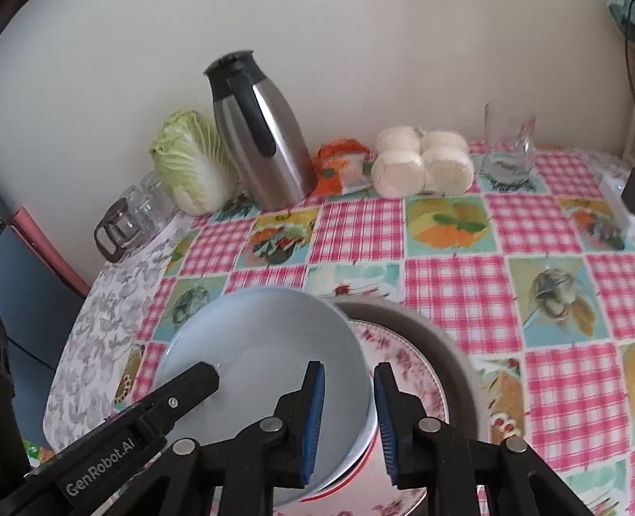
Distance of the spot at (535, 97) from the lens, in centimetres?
38.3
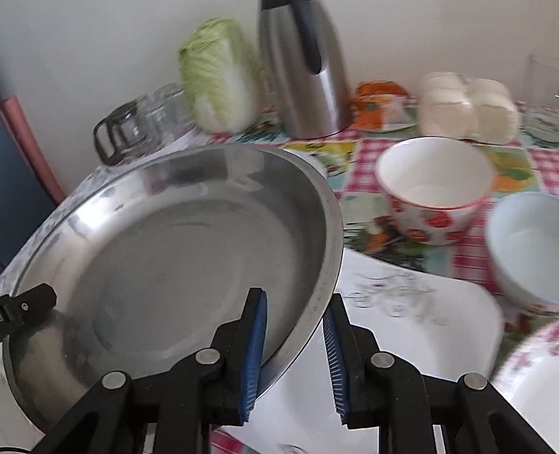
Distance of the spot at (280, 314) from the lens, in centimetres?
15.3
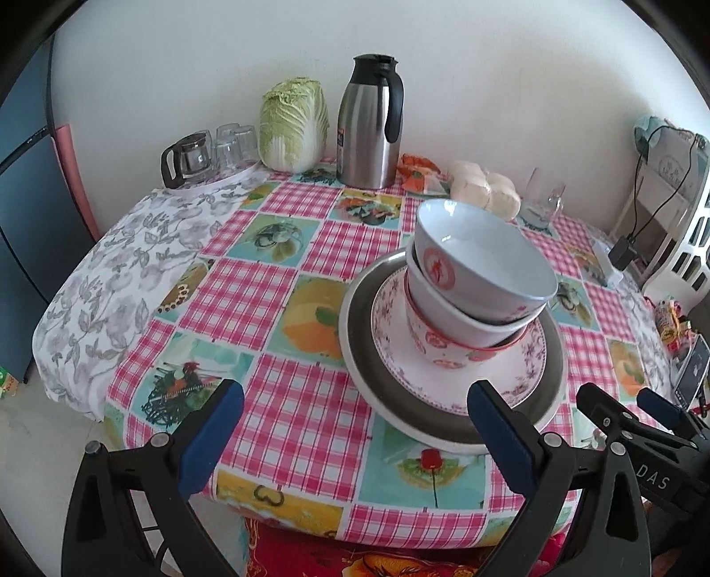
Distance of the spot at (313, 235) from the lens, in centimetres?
40.0
